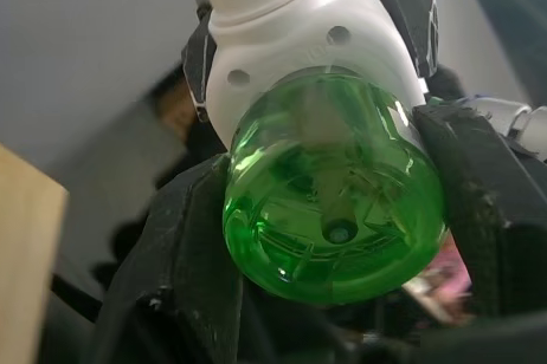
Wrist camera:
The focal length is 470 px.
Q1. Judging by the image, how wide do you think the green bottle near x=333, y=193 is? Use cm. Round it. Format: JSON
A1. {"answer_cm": 4}

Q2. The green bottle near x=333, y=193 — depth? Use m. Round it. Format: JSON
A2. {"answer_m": 0.08}

